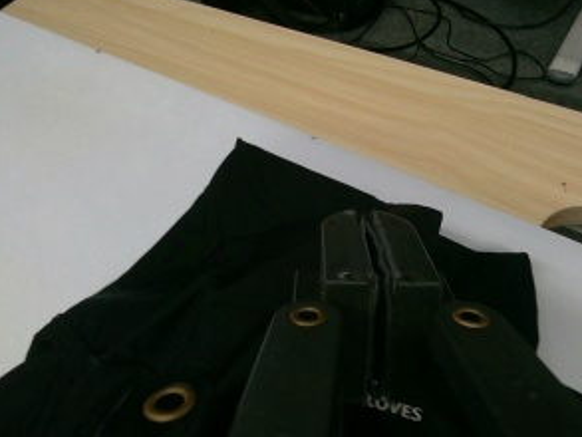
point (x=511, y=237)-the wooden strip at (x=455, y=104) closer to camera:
point (x=511, y=237)
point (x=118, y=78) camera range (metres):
0.312
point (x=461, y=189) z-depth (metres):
0.229
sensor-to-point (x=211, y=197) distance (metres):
0.233
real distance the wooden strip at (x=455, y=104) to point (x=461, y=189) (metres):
0.064
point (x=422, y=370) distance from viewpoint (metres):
0.077
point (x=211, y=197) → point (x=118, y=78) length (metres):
0.142
